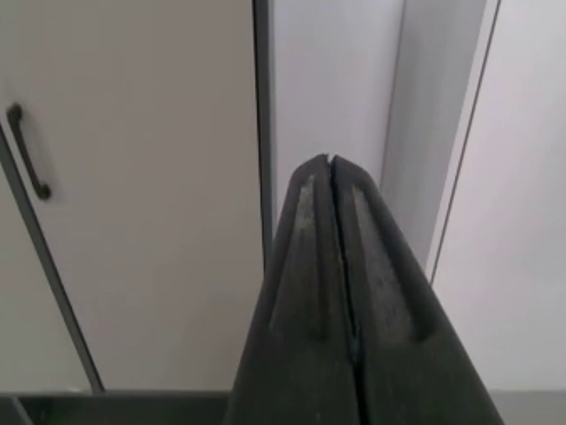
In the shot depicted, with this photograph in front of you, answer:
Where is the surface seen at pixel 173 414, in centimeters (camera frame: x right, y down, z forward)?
(-14.7, 27.0, 74.1)

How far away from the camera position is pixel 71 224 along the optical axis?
0.496 metres

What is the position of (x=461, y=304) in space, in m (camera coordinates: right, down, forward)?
(0.181, 0.093, 0.556)

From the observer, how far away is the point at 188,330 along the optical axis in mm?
596

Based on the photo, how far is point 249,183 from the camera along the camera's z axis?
473 mm

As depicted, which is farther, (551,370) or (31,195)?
(551,370)

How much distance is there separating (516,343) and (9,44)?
56.2 centimetres

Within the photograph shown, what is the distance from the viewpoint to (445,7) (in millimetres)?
444

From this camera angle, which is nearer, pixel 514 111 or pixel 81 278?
pixel 514 111

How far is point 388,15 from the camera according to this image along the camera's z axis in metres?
0.586

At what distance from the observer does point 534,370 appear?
0.628 metres

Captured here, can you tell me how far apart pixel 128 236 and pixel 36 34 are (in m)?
0.194

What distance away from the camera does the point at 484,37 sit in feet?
1.239

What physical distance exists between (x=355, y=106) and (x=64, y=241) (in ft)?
1.180

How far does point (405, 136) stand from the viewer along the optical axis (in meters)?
0.585

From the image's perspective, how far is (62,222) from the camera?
0.495 meters

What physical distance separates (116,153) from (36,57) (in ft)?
0.310

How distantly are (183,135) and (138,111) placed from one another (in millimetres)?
39

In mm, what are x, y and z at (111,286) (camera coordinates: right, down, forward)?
(-171, 74, 550)

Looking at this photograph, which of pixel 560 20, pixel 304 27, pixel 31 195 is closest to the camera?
pixel 560 20

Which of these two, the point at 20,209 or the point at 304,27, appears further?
the point at 304,27

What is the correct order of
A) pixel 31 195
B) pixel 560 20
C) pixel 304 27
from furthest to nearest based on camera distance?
pixel 304 27 → pixel 31 195 → pixel 560 20

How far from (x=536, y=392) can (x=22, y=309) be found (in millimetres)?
596
